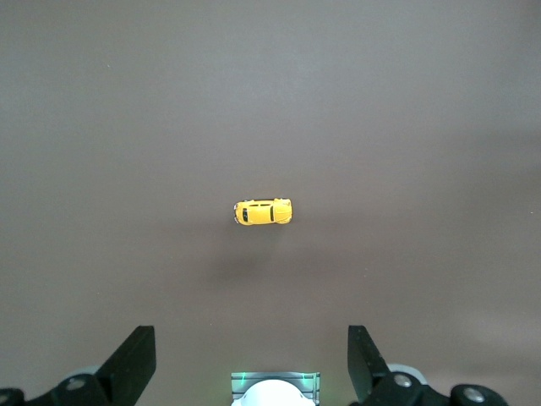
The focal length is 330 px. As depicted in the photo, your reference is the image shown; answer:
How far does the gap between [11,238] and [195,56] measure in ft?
1.67

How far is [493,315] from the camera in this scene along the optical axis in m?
0.69

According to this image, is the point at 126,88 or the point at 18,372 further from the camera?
the point at 18,372

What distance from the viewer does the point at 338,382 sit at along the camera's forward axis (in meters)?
0.72

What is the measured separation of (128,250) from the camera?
65.4cm

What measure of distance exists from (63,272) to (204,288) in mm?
290

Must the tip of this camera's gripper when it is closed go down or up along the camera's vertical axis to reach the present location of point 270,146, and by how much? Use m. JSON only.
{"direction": "up", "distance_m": 0.173}

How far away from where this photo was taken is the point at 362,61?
1.885ft

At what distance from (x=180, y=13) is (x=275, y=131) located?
0.26 meters

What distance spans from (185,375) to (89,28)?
2.329ft

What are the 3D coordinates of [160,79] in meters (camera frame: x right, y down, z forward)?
(-0.202, -0.226, 0.582)

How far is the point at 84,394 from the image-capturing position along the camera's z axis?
0.10 m

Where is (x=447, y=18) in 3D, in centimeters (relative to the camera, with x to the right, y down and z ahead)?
(30.0, -32.4, 55.8)

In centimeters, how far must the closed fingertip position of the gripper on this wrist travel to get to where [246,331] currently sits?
56.9

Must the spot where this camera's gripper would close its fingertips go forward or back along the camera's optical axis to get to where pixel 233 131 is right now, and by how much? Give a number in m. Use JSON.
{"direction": "forward", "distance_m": 0.438}

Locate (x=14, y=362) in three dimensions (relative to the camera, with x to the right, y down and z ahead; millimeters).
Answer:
(-563, 339, 710)

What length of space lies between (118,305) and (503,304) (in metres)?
0.81

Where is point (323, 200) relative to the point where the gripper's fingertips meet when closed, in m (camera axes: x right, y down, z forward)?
(0.107, -0.075, 0.467)

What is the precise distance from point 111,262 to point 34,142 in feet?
0.87

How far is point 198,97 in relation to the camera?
0.59 metres

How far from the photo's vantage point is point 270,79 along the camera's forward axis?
22.89 inches

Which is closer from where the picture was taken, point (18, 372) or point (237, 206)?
point (237, 206)

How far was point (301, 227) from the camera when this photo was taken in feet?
2.11

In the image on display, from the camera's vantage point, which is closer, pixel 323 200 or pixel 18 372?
pixel 323 200

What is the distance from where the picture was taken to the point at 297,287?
2.204 ft
